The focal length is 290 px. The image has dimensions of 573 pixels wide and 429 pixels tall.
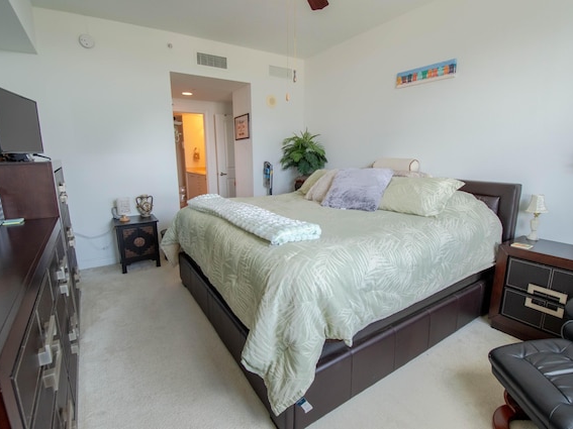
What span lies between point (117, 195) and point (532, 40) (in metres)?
4.25

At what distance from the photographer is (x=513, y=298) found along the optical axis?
2.18 metres

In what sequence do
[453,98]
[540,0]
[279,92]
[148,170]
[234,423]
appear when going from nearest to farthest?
[234,423] < [540,0] < [453,98] < [148,170] < [279,92]

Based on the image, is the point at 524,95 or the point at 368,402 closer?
the point at 368,402

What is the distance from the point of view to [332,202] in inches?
107

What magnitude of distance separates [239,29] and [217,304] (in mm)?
3180

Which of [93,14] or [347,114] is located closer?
[93,14]

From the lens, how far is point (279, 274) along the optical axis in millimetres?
1305

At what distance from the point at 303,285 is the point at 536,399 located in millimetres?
1056

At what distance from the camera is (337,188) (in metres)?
2.80

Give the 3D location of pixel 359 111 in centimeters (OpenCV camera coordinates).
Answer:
(93, -133, 381)

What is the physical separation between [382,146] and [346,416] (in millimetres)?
2896

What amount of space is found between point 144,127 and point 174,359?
273 cm

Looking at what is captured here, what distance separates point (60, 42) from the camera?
293 centimetres

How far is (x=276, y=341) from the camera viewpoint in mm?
1273

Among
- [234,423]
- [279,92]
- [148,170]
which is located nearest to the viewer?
[234,423]

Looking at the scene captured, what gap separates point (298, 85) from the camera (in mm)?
4621

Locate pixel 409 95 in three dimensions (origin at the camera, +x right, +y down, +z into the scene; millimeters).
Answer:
(1334, -1293, 3222)

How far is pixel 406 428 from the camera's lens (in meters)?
1.47

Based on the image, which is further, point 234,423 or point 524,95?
point 524,95

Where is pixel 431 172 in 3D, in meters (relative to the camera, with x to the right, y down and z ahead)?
(1.51, -0.44, 3.12)

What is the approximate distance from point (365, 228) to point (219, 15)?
2.81 metres

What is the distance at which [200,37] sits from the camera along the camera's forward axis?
366 cm
